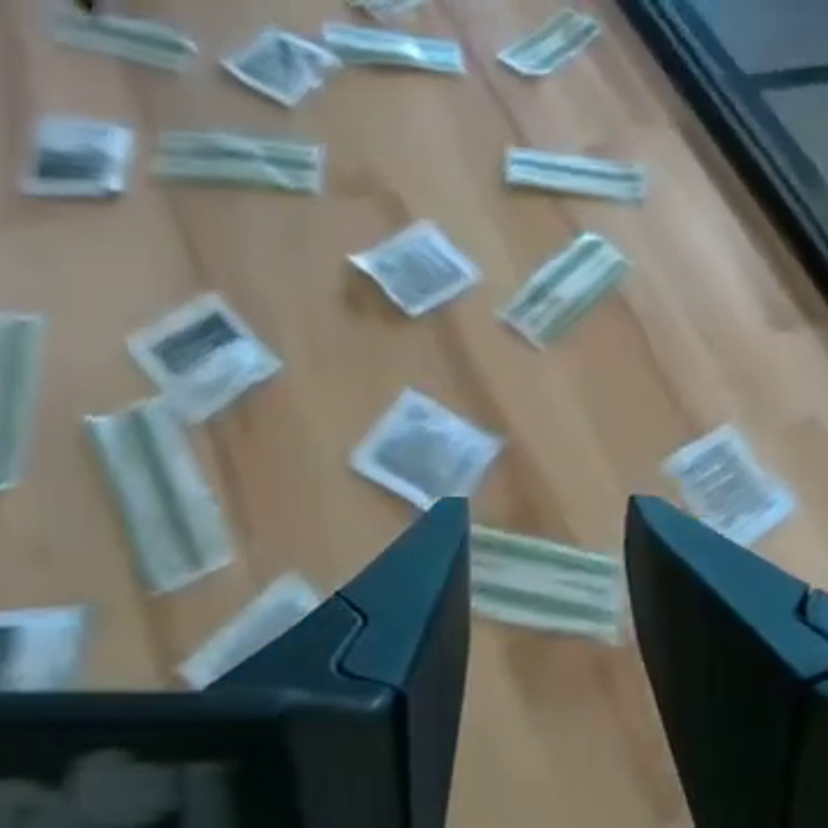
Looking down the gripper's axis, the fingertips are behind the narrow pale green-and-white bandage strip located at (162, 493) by 19 centimeters.
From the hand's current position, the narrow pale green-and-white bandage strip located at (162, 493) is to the left.
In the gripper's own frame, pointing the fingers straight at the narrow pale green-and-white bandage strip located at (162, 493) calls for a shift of 15 centimeters left and 9 centimeters down.
